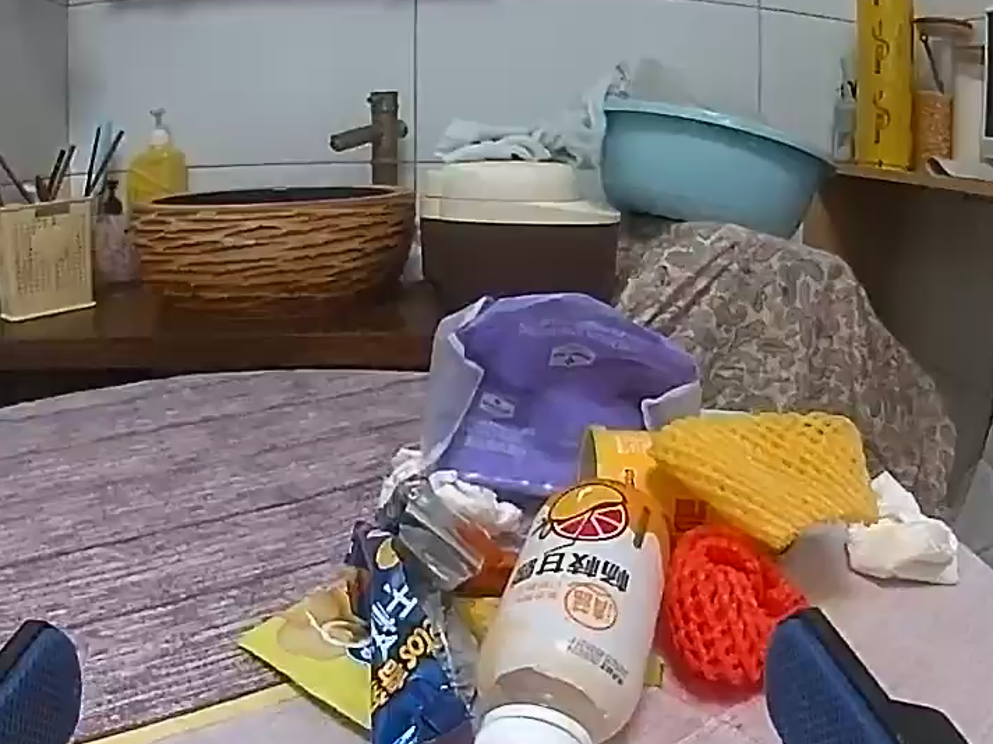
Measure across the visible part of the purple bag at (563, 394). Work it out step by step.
Real size ≈ 15.0 cm
Opposite edges: (427, 401), (695, 388)
Size in the image = sqrt((695 - 427)^2 + (401 - 388)^2) = 268 px
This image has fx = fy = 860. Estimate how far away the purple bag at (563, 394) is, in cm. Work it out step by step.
Depth = focal length * real size / size in the image = 860 * 15.0 / 268 = 48.1 cm
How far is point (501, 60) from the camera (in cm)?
132.2
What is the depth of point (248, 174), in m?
1.354
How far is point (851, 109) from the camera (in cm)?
126.9
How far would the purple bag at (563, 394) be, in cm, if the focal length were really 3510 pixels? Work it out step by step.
Depth = focal length * real size / size in the image = 3510 * 15.0 / 268 = 196.5 cm
